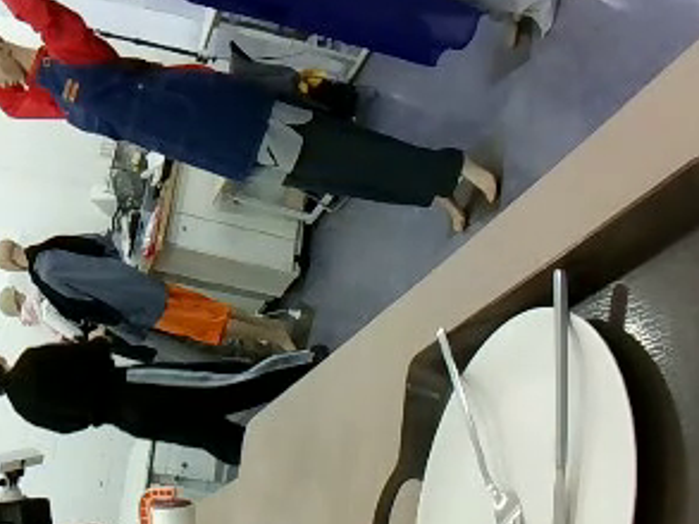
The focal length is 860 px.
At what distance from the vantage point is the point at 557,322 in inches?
20.38

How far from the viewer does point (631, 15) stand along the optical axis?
1.843 m

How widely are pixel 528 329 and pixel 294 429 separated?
0.602 m

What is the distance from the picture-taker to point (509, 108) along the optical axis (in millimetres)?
2345

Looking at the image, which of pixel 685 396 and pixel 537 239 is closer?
pixel 685 396

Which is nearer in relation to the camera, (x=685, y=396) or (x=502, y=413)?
(x=685, y=396)

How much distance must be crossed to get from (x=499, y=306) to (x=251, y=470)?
78.0 centimetres

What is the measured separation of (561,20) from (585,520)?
74.93 inches

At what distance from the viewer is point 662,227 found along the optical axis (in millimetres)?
472

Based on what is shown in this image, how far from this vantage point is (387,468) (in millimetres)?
793

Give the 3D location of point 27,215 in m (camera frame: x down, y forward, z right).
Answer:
(-0.312, 5.062, -1.960)

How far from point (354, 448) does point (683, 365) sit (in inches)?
19.43

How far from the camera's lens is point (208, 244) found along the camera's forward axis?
399.3 cm

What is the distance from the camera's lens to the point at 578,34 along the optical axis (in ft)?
6.747

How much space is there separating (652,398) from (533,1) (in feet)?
6.093

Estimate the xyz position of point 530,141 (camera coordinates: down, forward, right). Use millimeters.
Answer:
(-312, 2190, 469)

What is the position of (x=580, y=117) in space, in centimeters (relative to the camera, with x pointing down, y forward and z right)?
(-33.9, 196.4, 54.3)

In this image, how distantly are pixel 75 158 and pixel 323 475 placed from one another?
4354 millimetres

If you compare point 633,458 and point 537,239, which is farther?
point 537,239

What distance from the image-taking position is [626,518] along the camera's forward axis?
421 millimetres

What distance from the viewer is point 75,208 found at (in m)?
5.242
